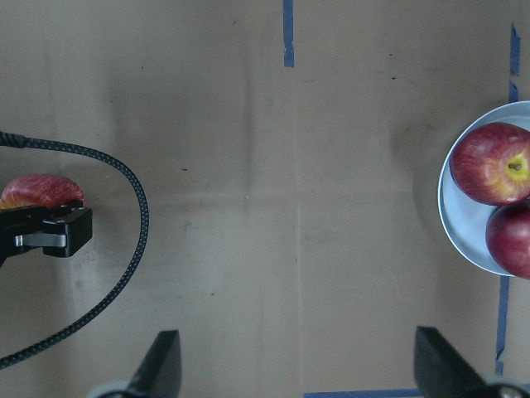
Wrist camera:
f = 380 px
Q: If the image were rotated 180 degrees, which side would the apple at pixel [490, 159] be on, right or left?
A: left
Q: Should the camera pan left to bring the apple to the centre of the shot?
A: no
